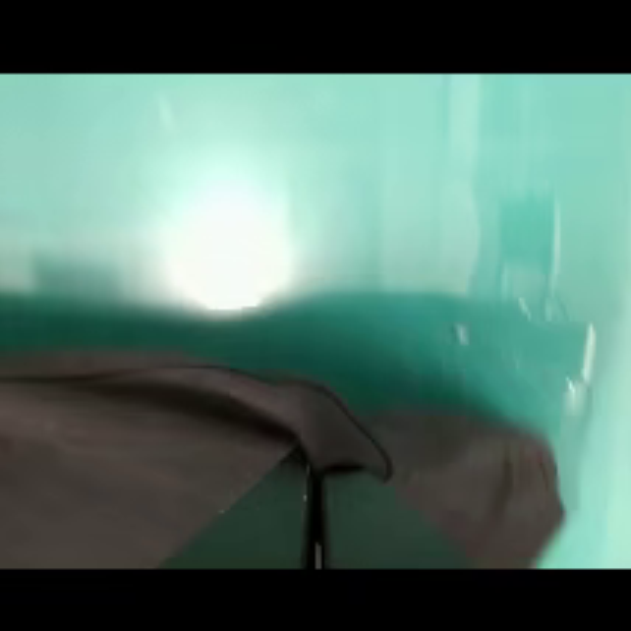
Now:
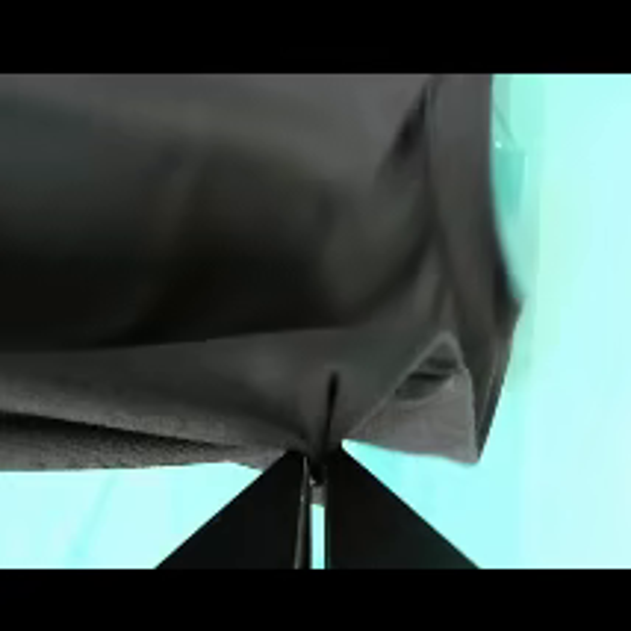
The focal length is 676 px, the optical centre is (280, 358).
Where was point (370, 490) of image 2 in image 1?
on the gripper
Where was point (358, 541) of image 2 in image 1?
on the gripper
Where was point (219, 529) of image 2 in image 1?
on the gripper
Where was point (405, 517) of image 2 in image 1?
on the gripper
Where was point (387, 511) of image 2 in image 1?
on the gripper
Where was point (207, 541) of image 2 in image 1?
on the gripper
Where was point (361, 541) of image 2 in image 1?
on the gripper
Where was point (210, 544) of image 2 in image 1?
on the gripper
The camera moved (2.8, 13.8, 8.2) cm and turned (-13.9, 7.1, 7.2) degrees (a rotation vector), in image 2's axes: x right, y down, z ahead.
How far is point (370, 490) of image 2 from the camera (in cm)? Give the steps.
In image 1: it moves with the camera, so can't triangulate
Depth by eye ~ 13.2 cm
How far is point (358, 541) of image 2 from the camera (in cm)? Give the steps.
In image 1: it moves with the camera, so can't triangulate
Depth by eye ~ 11.3 cm
